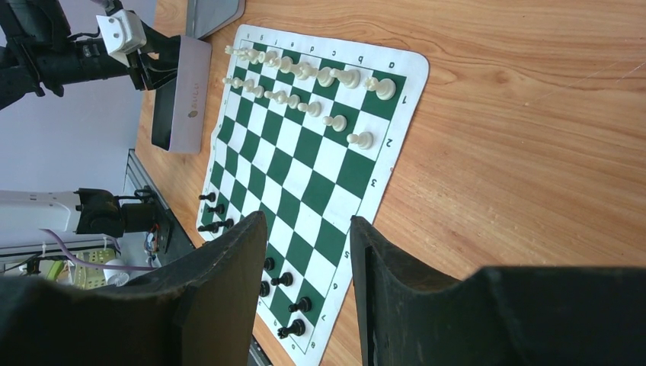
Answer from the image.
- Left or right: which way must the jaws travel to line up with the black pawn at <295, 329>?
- Going by the photo, left.
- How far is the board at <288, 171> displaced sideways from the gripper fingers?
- I'd say 3.1 centimetres left.
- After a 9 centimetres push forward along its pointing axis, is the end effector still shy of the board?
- yes
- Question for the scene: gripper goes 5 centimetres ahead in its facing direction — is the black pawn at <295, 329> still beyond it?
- no
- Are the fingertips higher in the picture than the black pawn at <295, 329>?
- Yes.
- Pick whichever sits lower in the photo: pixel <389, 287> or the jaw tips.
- In the photo, pixel <389, 287> appears lower than the jaw tips.
